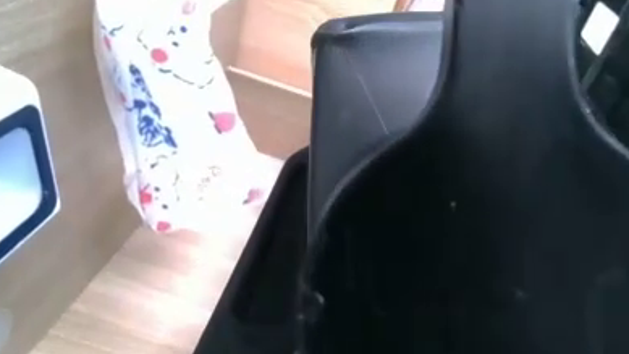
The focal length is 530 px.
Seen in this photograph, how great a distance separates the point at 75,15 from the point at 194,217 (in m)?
0.24

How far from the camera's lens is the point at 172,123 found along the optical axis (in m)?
0.49

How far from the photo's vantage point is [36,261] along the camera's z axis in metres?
0.52

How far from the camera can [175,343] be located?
625 mm

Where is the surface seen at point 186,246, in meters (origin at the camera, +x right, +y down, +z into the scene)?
(-0.176, 0.098, 0.758)

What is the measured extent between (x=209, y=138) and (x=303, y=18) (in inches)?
17.51

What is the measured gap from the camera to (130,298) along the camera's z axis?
0.66 m

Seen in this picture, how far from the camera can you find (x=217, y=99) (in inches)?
18.89

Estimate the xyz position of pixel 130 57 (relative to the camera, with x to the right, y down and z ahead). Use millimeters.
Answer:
(-146, -96, 443)

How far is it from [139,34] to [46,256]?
25.3 centimetres

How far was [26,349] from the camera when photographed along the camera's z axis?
56.3 centimetres

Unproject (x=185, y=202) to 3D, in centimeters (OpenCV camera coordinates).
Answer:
(-13.5, 2.8, 57.9)

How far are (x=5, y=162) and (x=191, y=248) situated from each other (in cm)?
43.6

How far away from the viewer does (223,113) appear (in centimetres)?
49.4

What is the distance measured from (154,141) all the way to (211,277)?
274 millimetres

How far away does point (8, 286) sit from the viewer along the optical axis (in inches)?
19.39

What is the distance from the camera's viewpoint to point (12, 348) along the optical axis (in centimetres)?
53.7
